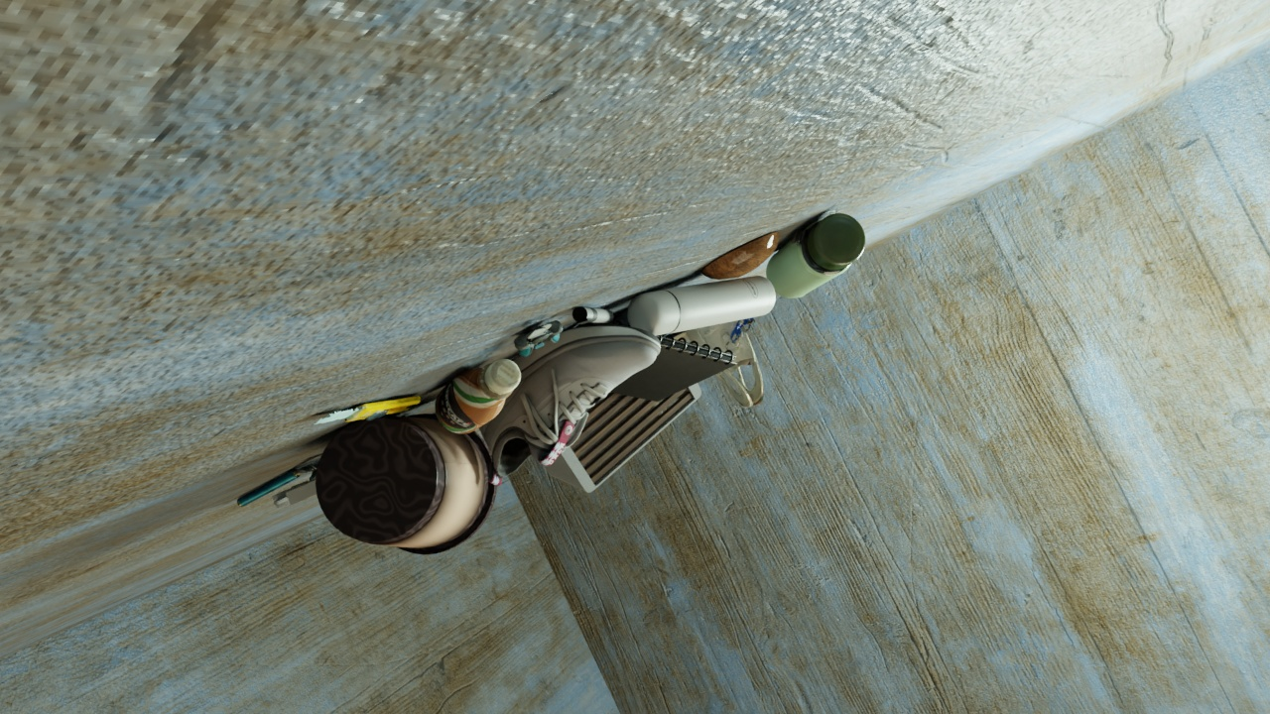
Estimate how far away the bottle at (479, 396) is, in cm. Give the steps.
Opposite edges: (440, 423), (518, 365)
Actual size across the view ≈ 10.1 cm
Apparent size = sqrt((518 - 440)^2 + (423 - 365)^2) = 97 px
Focal length ≈ 910 px
Depth = focal length * actual size / apparent size = 910 * 10.1 / 97 = 94.8 cm
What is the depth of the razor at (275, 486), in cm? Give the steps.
Opposite edges: (237, 500), (316, 466)
Actual size across the view ≈ 10.7 cm
Apparent size = sqrt((316 - 237)^2 + (500 - 466)^2) = 86 px
Depth = focal length * actual size / apparent size = 910 * 10.7 / 86 = 113.2 cm
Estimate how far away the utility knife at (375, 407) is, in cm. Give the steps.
Opposite edges: (318, 419), (421, 401)
Actual size across the view ≈ 10.0 cm
Apparent size = sqrt((421 - 318)^2 + (419 - 401)^2) = 105 px
Depth = focal length * actual size / apparent size = 910 * 10.0 / 105 = 86.7 cm
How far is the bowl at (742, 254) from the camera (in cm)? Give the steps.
Opposite edges: (702, 274), (779, 235)
Actual size across the view ≈ 10.4 cm
Apparent size = sqrt((779 - 702)^2 + (274 - 235)^2) = 86 px
Depth = focal length * actual size / apparent size = 910 * 10.4 / 86 = 110.0 cm
